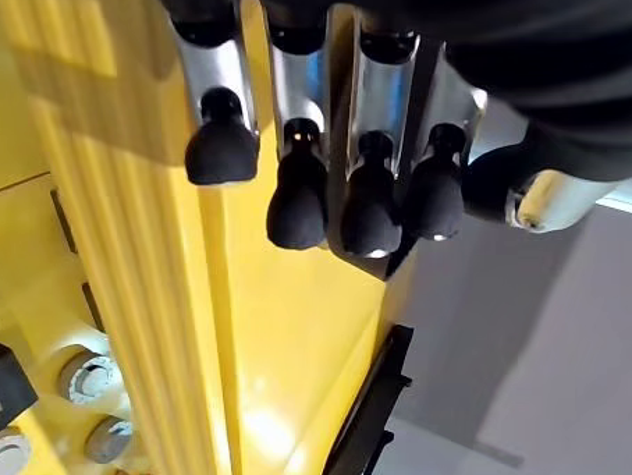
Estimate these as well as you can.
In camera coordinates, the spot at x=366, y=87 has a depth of ten centimetres.
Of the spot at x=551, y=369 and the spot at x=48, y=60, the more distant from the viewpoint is the spot at x=551, y=369.
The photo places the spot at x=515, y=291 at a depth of seventy-seven centimetres.
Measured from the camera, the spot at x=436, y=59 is eleven centimetres away.
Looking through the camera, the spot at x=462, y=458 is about ninety-two centimetres away.
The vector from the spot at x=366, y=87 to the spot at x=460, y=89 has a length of two centimetres.
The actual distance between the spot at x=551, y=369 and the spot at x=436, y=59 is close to eighty-four centimetres.
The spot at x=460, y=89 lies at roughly nine centimetres from the camera.
